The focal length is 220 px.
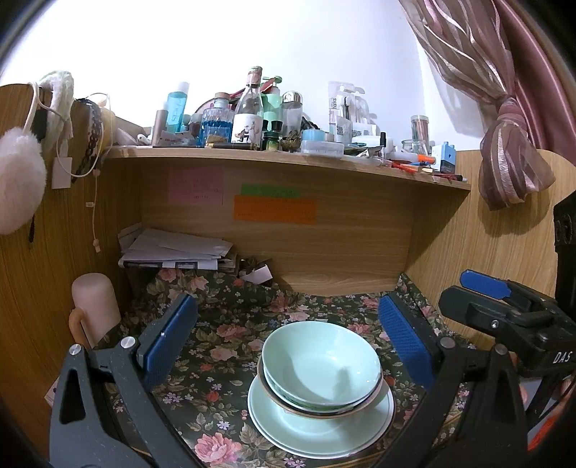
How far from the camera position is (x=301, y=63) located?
1.591 ft

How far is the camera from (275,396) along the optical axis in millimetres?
182

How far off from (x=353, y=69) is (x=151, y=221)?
0.718 m

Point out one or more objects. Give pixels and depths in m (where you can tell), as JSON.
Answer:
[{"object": "floral cloth", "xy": [230, 324], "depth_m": 0.431}, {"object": "shelf", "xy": [288, 161], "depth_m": 0.319}, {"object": "curtain", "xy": [503, 144]}, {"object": "pink cylinder", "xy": [95, 305]}]

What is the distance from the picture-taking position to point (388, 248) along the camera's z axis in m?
0.619

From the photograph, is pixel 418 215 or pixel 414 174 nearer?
pixel 414 174

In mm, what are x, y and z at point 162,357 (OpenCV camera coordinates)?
(-47, 47, 63)

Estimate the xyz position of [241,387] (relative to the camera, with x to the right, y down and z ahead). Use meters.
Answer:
(-0.068, 0.231, 0.264)

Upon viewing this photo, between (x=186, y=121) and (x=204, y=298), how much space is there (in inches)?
15.46

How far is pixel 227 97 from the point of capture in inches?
13.28

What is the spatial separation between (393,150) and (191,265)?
47.7 cm

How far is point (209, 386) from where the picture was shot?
25.5 centimetres

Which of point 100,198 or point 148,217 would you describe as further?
point 148,217

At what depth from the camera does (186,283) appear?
40.4 centimetres

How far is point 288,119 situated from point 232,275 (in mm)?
344

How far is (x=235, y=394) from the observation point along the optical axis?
0.248 metres

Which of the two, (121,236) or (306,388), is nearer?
(306,388)

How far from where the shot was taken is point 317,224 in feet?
1.887
